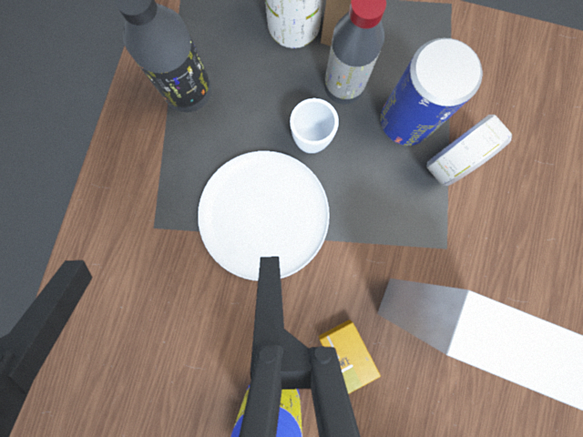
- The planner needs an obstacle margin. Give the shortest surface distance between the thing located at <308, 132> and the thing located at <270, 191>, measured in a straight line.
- 0.014 meters
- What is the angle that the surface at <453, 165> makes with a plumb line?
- 34°
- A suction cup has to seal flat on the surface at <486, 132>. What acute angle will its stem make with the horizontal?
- 85°
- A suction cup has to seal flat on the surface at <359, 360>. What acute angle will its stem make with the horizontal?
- 90°
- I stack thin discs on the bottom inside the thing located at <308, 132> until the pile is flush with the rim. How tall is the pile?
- 0.049 meters
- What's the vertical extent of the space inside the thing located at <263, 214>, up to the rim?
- 0.009 meters
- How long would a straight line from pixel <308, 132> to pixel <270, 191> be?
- 0.086 meters
